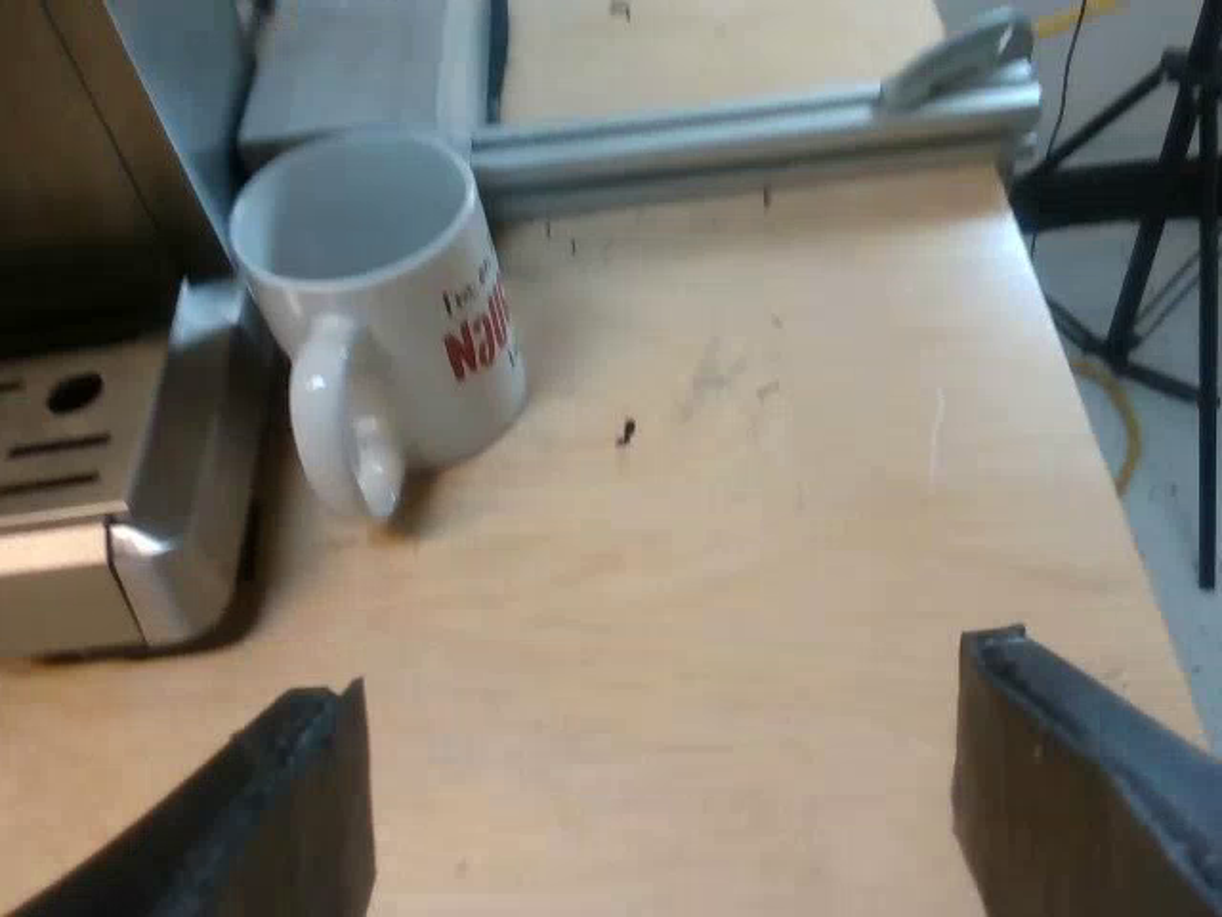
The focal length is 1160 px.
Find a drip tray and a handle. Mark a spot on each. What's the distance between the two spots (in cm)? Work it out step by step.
Drip tray: at (128, 440), depth ≈ 37.6 cm
Handle: at (350, 444), depth ≈ 37.2 cm
Offset in the image plane ≈ 7.1 cm
Depth offset = 37.6 − 37.2 = 0.4 cm
Distance = √(offset in the image plane² + depth offset²) = √(7.1² + 0.4²) = 7.1 cm
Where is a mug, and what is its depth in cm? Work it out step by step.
Position in the image: (358, 234)
Edge pixels: (329, 139), (435, 466)
Size in pixels = √((435 − 329)² + (466 − 139)²) = 344 px
Real size ≈ 11.9 cm
Depth = focal length × real size / size in pixels = 1160 × 11.9 / 344 = 40.1 cm
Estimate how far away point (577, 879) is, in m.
0.33
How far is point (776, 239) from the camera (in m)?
0.49
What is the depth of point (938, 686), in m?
0.35
